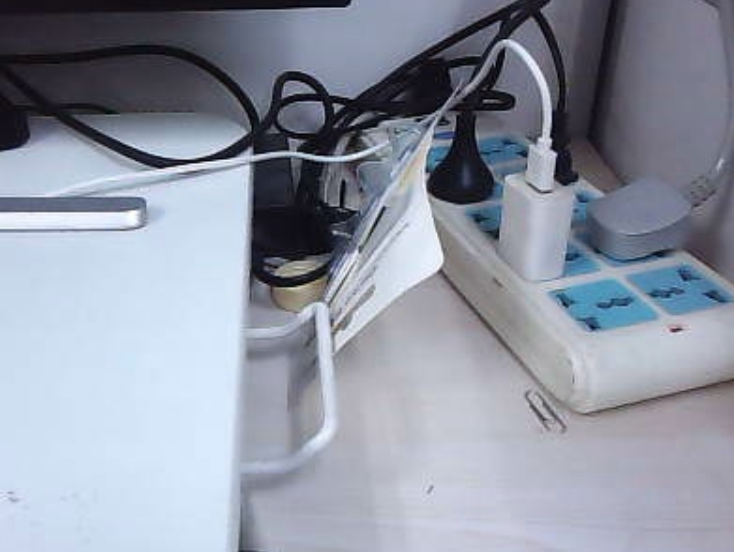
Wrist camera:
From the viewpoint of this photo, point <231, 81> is 21.2 in away.
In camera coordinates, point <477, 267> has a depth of 16.8 in.
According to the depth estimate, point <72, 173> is 17.1 in from the camera.
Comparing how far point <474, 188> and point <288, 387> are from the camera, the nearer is point <288, 387>.
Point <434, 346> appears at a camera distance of 16.3 in.
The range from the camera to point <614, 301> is 15.1 in.
